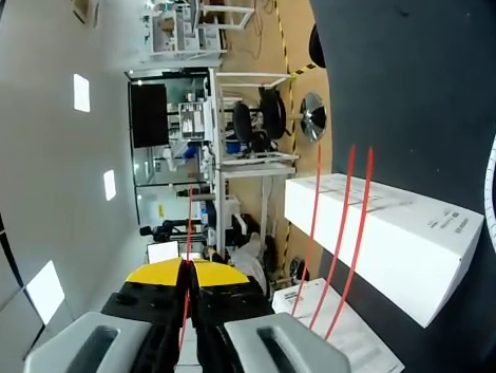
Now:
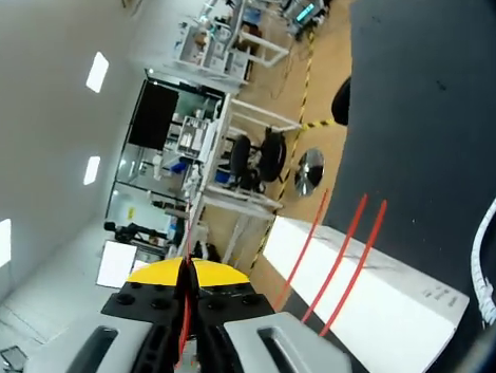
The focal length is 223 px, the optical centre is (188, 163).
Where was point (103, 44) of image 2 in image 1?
[77, 66]
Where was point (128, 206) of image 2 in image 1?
[156, 205]
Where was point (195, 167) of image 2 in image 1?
[205, 148]
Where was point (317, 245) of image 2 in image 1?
[325, 199]
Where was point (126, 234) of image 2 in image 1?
[163, 232]
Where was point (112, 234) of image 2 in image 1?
[150, 237]
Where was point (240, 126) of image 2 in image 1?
[233, 94]
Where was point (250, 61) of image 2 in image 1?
[221, 30]
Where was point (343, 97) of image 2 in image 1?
[316, 43]
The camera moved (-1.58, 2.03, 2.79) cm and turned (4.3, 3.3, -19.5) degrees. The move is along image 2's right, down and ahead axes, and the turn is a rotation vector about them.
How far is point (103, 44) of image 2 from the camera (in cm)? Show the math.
Same point in image 1: (77, 66)
Lens distortion: too large to triangulate
Depth by eye ≈ 306.9 cm
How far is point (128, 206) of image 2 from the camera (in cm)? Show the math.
Same point in image 1: (156, 205)
Lens distortion: small
Corrected for the turn = (156, 205) rotated by (-4.3, -3.3, 19.5) degrees = (127, 207)
Shift in x = 127 - 128 = -1 px, too small to triangulate
Depth by eye ≈ 594.4 cm
